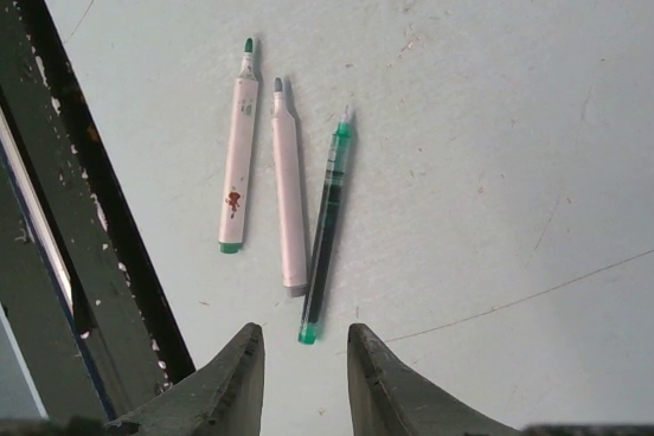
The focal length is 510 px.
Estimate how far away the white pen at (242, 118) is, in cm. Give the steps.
Actual size ≈ 11.1 cm
Edge pixels: (229, 252), (250, 39)
Size in pixels = √((250 - 229)² + (252 - 39)²) = 214 px
Depth = focal length × actual size / size in pixels = 510 × 11.1 / 214 = 26.5 cm
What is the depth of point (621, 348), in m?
0.222
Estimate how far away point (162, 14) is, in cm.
28.3
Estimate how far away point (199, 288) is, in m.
0.306
